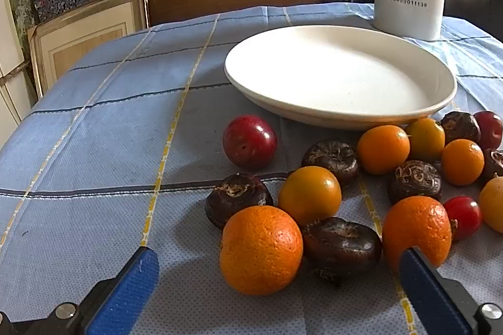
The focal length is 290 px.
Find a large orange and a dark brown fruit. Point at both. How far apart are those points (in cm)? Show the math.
Large orange: at (261, 242), depth ≈ 13.1 cm
Dark brown fruit: at (240, 191), depth ≈ 18.7 cm
Difference in the image plane ≈ 2.5 cm
Depth difference = 18.7 − 13.1 = 5.6 cm
Total distance = √(difference in the image plane² + depth difference²) = √(2.5² + 5.6²) = 6.1 cm
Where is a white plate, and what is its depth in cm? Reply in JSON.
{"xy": [319, 75], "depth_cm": 32.9}
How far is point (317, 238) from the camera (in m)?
0.146
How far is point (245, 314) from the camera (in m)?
0.143
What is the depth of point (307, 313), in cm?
14.2
